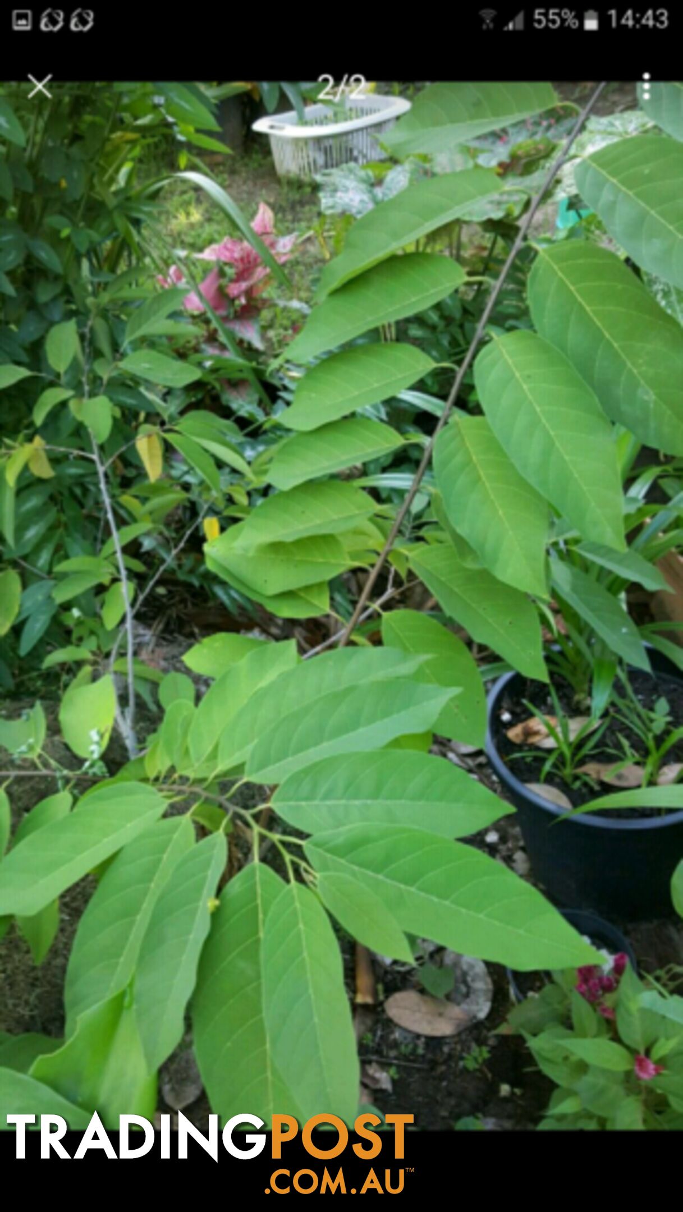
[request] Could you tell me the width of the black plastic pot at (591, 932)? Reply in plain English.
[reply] I'd estimate 0.15 metres.
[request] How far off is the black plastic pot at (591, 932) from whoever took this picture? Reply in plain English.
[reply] Estimated at 1.66 metres.
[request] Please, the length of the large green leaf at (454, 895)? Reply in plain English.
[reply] Maybe 0.20 metres.
